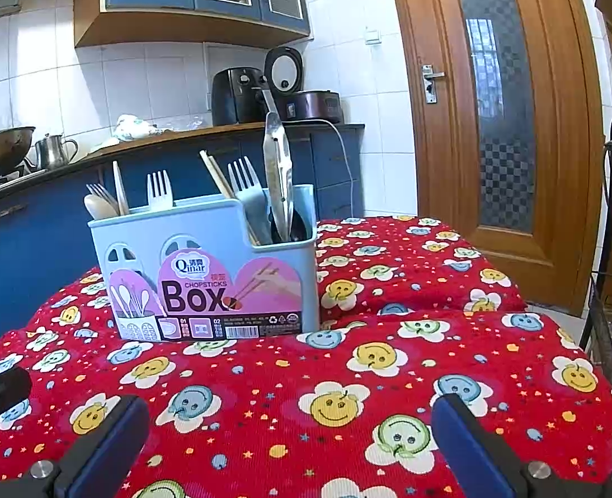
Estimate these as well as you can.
Question: blue box visible?
Answer: yes

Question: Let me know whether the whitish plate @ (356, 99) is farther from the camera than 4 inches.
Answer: This image doesn't seem to have a whitish plate in it.

